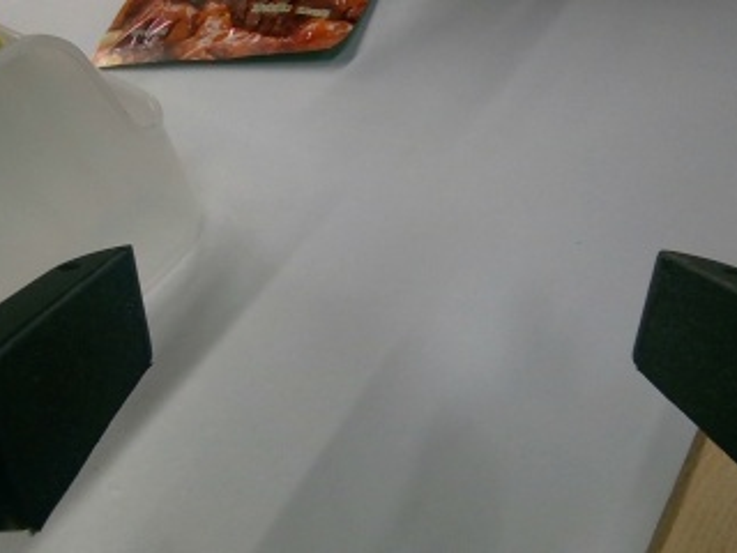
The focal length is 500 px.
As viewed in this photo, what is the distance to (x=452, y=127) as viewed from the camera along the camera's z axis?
207mm

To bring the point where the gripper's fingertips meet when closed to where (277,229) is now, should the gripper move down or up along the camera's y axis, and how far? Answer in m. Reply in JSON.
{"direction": "up", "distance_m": 0.020}

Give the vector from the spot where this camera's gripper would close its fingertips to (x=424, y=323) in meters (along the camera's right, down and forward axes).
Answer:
(0.010, 0.013, 0.046)

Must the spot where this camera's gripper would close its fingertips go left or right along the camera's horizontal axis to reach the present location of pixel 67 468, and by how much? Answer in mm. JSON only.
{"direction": "left", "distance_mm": 50}

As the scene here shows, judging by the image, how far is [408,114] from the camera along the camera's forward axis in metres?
0.217

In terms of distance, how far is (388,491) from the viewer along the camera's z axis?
131mm

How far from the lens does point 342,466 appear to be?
13.6cm

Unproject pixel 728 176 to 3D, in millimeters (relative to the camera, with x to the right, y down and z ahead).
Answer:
(122, -34, 171)

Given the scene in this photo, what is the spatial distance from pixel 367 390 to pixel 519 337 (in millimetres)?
48

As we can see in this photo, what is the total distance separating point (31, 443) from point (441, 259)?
131mm

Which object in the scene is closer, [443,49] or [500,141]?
[500,141]

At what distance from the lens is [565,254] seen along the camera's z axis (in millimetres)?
164

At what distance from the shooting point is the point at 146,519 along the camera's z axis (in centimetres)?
13.7

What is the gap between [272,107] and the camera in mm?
235

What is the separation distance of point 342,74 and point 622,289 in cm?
16.1

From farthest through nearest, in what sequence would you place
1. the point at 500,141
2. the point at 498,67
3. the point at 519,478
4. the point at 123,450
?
the point at 498,67, the point at 500,141, the point at 123,450, the point at 519,478

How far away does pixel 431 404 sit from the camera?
142 millimetres

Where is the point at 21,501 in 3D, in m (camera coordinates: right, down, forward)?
(-0.043, 0.028, 0.061)

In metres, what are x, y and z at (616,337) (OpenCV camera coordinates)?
(0.071, 0.018, 0.145)

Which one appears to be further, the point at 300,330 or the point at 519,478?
the point at 300,330

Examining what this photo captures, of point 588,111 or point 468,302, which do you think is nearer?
point 468,302

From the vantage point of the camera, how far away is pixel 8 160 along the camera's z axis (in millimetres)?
119

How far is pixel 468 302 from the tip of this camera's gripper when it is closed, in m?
0.054

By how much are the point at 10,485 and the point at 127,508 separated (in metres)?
0.093

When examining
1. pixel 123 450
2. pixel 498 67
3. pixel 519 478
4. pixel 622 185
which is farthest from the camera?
pixel 498 67

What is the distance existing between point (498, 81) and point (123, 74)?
0.203 m

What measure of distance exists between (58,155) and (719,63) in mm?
242
